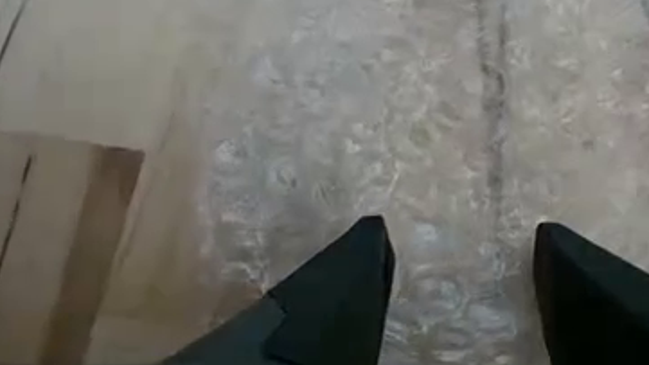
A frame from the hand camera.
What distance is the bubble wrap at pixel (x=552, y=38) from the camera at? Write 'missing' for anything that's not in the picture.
~129mm

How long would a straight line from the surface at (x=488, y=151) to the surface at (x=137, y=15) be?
~86mm

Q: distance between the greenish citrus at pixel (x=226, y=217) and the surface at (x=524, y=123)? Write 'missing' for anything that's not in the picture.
missing

